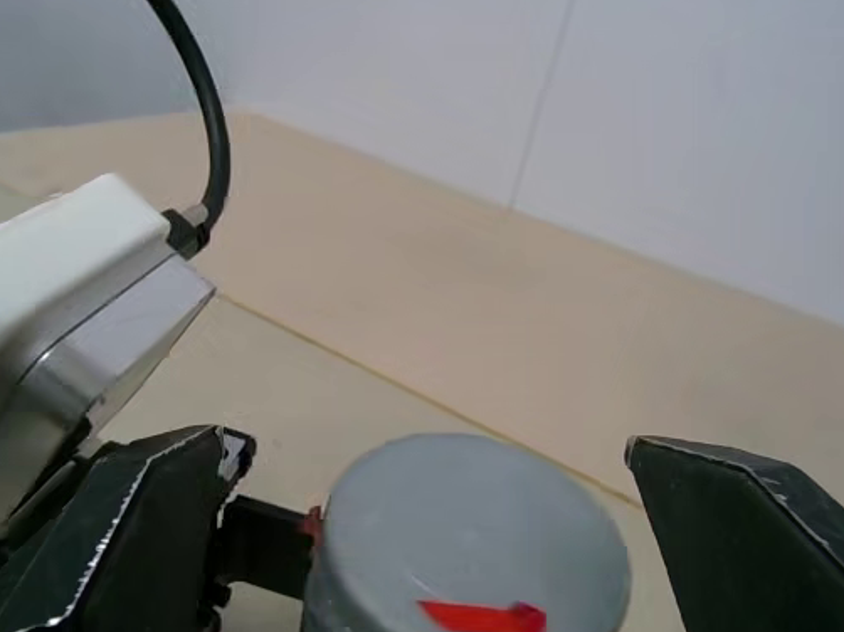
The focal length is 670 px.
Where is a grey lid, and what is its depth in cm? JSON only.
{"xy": [469, 545], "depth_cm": 11.1}
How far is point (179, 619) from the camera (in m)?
0.08
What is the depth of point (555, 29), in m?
0.63
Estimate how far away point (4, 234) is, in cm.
9.4
